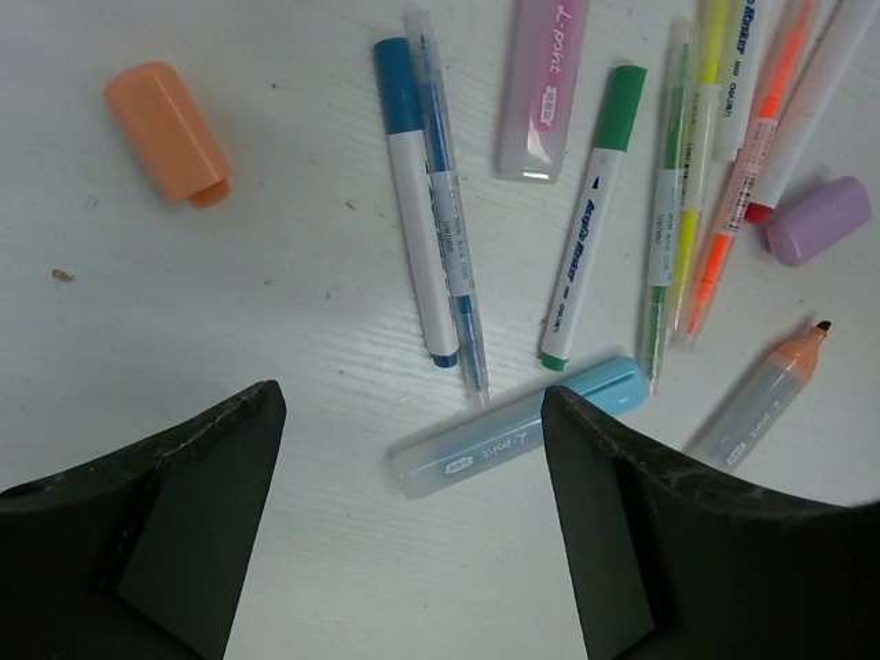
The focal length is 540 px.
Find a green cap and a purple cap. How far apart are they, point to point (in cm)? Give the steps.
Green cap: at (627, 79), depth ~ 20.0 cm
Purple cap: at (835, 212), depth ~ 22.7 cm
Gap in the image plane ~ 10.8 cm
Depth gap = 22.7 - 20.0 = 2.7 cm
Total distance = sqrt(gap in the image plane**2 + depth gap**2) = sqrt(10.8**2 + 2.7**2) = 11.1 cm
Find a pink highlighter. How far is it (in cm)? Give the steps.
Location: (542, 81)
Edge pixels: (509, 84), (572, 93)
Size in the image = sqrt((572 - 509)**2 + (93 - 84)**2) = 64 px
Physical size ~ 2.3 cm
Depth = focal length * physical size / size in the image = 540 * 2.3 / 64 = 19.4 cm
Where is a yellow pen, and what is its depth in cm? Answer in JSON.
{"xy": [710, 102], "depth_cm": 21.3}
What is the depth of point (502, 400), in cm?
24.1
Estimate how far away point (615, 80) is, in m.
0.203
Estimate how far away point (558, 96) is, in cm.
19.2
